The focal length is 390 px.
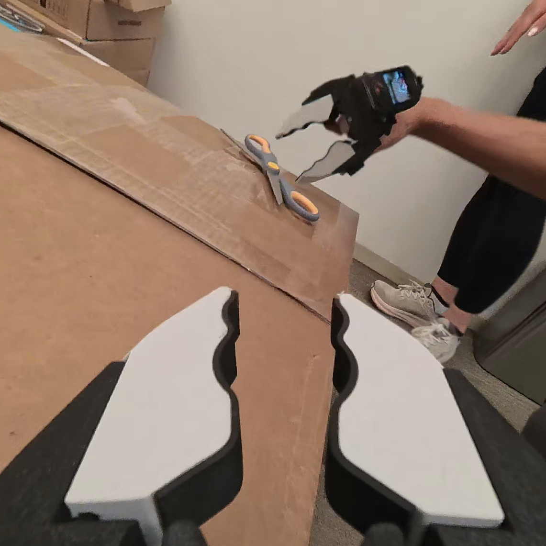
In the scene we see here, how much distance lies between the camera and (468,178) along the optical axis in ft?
4.04

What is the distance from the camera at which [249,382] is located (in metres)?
0.26

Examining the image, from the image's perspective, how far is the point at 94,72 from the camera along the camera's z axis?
1.811 ft

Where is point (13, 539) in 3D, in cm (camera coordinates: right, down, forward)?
(-3.8, 4.0, 5.3)

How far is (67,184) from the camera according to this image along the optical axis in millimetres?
329

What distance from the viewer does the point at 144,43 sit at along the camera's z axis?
1.17 metres

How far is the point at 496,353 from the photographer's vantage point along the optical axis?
1198 mm

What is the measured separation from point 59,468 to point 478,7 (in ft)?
4.40

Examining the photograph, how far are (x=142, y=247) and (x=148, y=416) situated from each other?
0.840 ft

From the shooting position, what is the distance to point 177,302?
286mm

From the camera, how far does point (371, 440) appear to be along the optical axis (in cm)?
6.9

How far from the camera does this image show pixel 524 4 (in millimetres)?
1042

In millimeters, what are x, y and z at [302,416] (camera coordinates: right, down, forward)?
(21, 104, 262)

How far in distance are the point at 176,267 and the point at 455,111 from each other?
42.9cm

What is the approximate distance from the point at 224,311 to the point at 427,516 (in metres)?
0.07

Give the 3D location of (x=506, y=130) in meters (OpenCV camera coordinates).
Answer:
(0.292, -0.171, 0.503)
